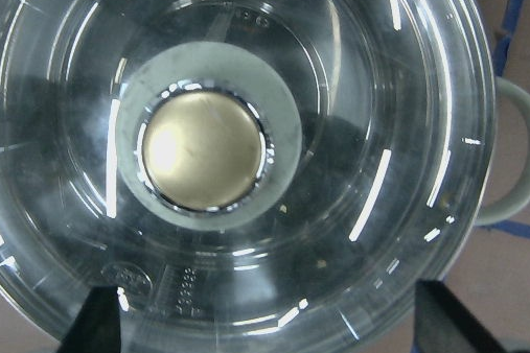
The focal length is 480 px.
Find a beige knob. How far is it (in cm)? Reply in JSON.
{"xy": [201, 141], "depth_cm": 14.9}
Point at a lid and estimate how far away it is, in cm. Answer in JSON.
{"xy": [212, 102], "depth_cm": 14.9}
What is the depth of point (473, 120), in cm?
21.2
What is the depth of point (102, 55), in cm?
28.3
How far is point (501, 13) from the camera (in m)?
0.331
